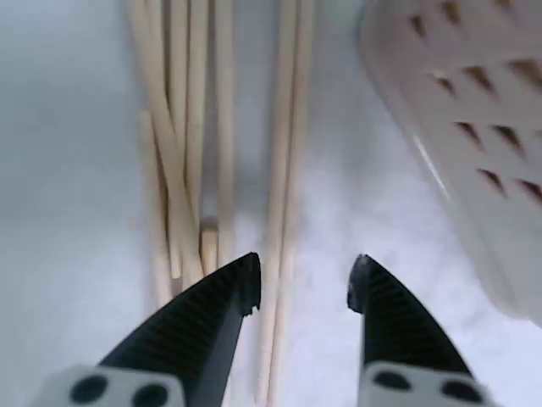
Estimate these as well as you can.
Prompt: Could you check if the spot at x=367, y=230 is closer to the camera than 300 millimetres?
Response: Yes.

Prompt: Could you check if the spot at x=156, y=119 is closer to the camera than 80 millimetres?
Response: No.

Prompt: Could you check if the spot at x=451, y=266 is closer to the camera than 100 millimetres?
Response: No.

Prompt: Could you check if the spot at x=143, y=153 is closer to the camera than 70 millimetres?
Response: No.

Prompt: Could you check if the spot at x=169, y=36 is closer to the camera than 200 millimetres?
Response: Yes.

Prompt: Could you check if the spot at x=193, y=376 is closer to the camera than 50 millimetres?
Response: No.

